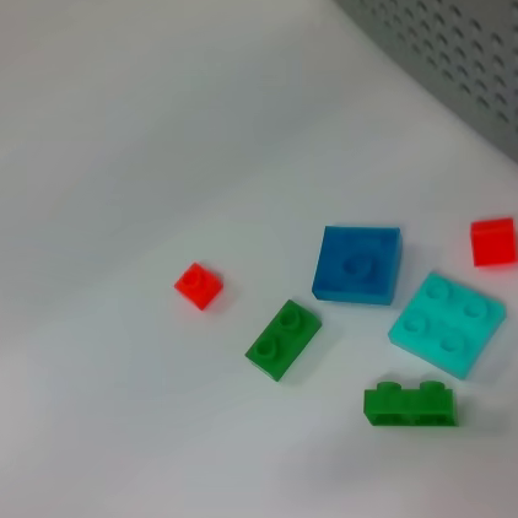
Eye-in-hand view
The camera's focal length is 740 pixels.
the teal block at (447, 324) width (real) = 31 mm
